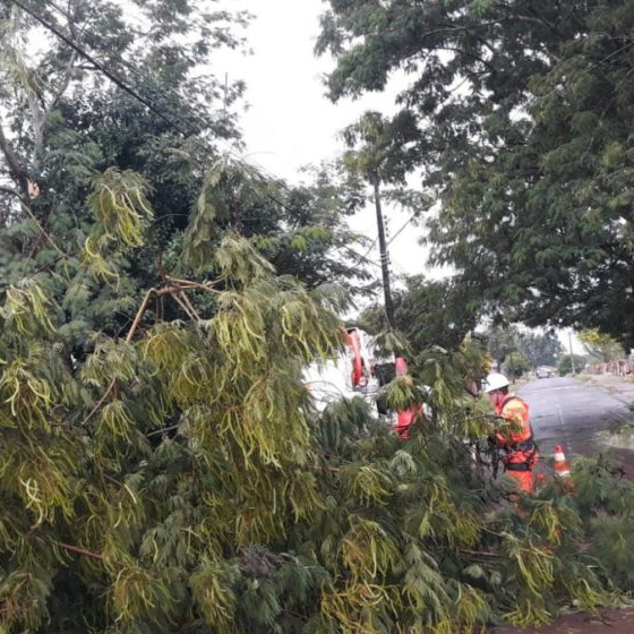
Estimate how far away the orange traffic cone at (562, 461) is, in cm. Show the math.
Opposite edges: (561, 444), (561, 477)
Actual size ~ 28.9 cm
Size in pixels = 477 - 444 = 33 px
Focal length ~ 830 px
Distance from the camera = focal length * actual size / size in pixels = 830 * 28.9 / 33 = 726.9 cm
